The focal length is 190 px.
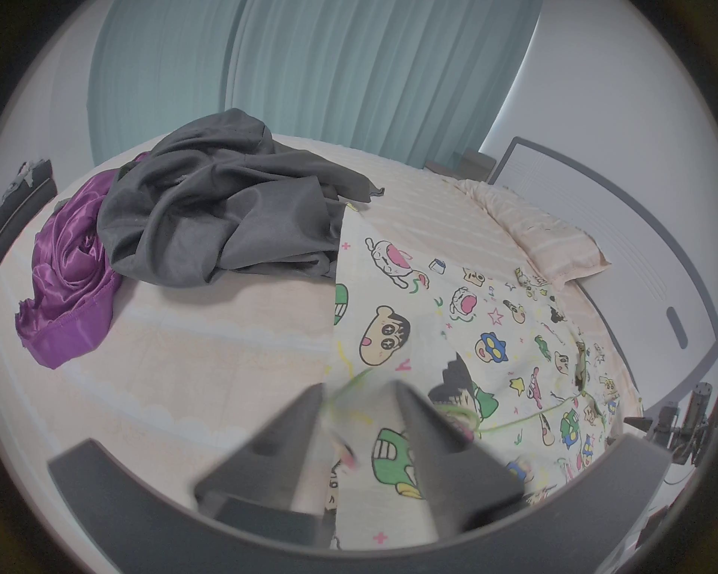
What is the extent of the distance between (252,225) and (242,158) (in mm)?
90

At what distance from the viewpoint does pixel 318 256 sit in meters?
0.165

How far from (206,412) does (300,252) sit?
0.137 meters

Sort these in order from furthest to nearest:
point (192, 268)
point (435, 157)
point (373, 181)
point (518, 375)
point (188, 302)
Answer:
point (435, 157), point (373, 181), point (518, 375), point (188, 302), point (192, 268)

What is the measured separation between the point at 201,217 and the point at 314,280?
0.118 meters

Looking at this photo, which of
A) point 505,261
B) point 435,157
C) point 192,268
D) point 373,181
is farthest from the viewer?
point 435,157

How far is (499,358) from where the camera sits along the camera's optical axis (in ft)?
0.593

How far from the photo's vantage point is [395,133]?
1055 mm

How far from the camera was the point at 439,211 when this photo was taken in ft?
1.552

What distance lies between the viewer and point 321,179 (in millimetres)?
230

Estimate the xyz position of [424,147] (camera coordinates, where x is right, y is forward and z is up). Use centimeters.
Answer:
(47.6, 117.3, 101.4)

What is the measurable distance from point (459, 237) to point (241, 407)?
17.80 inches

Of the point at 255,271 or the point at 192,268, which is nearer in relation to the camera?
the point at 192,268

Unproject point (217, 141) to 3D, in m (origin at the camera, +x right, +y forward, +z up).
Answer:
(-0.150, 0.145, 0.156)

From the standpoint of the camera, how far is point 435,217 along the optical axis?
0.426 meters

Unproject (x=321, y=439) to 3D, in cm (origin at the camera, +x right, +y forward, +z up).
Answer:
(-2.2, 9.4, -8.9)

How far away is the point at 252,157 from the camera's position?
0.533ft

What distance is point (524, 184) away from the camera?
77.8 centimetres

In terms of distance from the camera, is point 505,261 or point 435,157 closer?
point 505,261

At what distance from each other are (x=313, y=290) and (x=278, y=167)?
0.461 ft

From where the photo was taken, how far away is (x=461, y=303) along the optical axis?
225 millimetres

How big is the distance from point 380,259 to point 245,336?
5.21 inches

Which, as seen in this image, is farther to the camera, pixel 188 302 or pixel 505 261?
pixel 505 261
